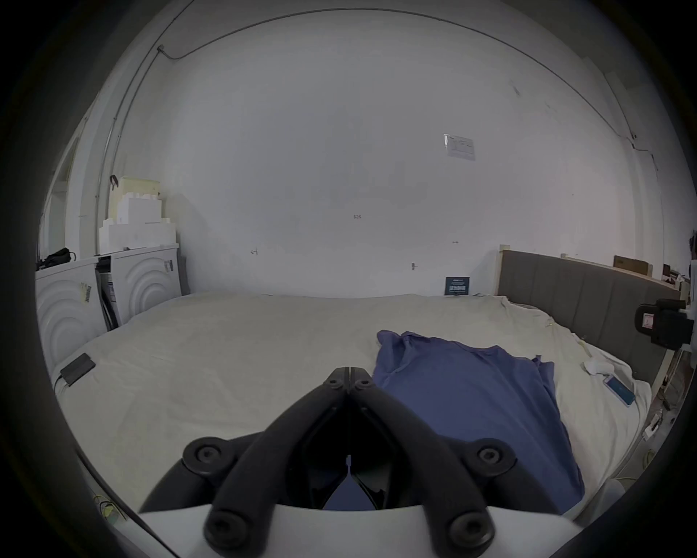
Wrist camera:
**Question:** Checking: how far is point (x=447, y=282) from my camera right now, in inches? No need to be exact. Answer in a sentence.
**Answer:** Measured from the camera, point (x=447, y=282) is 47in away.

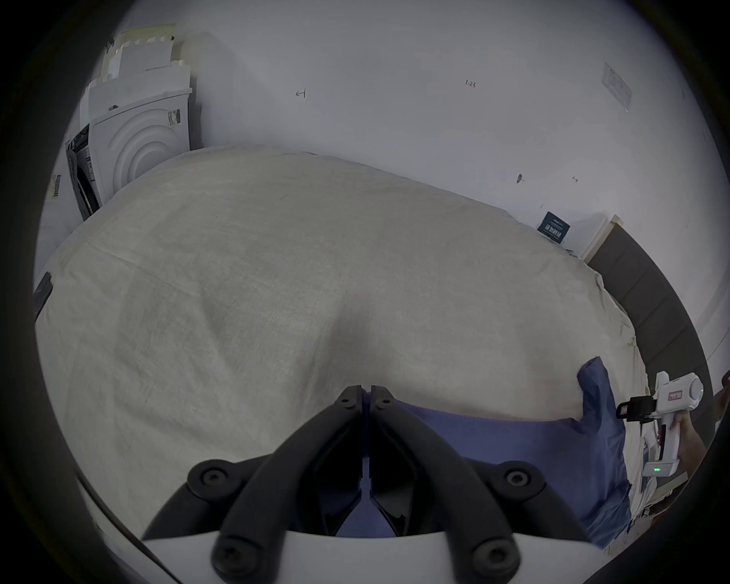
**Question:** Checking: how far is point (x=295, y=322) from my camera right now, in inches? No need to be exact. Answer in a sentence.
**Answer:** Measured from the camera, point (x=295, y=322) is 9in away.

